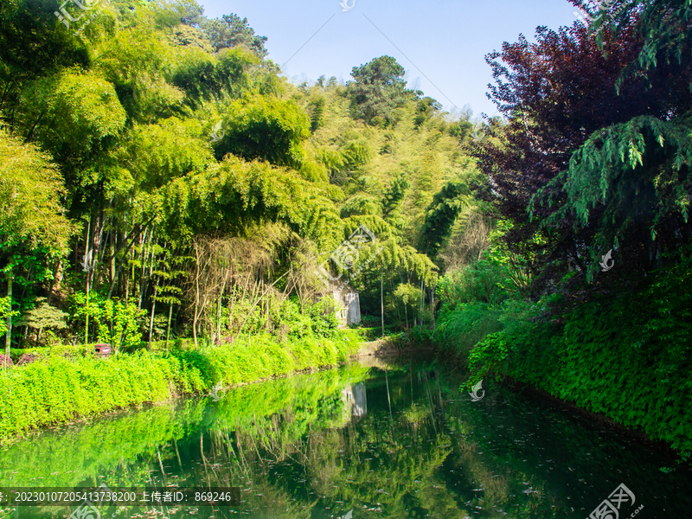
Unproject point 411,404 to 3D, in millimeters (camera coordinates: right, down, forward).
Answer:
(1117, 2474, 7681)

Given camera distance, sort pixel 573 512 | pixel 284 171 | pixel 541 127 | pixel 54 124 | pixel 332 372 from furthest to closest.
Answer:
pixel 332 372
pixel 284 171
pixel 54 124
pixel 541 127
pixel 573 512

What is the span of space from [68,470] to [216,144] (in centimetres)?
721

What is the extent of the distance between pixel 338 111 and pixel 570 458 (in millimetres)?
23445

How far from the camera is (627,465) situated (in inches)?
157

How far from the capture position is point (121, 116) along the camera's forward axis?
23.8ft

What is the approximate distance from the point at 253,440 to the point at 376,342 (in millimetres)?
11845

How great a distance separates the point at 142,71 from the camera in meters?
8.12

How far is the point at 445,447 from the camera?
4.95 m

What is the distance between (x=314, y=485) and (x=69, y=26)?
7664 mm

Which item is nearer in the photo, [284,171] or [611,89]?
[611,89]

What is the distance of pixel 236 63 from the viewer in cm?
1075

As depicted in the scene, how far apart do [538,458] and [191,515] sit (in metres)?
3.19

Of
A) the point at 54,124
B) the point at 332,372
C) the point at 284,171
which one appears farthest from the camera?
the point at 332,372

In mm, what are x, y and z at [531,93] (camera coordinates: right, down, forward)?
(2443, -2181, 5907)

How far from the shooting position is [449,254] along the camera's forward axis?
63.6ft

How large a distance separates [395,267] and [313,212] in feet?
25.8

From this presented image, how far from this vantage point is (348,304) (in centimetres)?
2113

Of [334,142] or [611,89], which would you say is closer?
[611,89]

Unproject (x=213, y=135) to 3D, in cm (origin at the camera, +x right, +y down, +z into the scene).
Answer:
(-284, -266, 967)

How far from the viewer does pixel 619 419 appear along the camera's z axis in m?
4.77

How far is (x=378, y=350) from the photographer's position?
56.5 ft

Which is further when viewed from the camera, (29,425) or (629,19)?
(29,425)
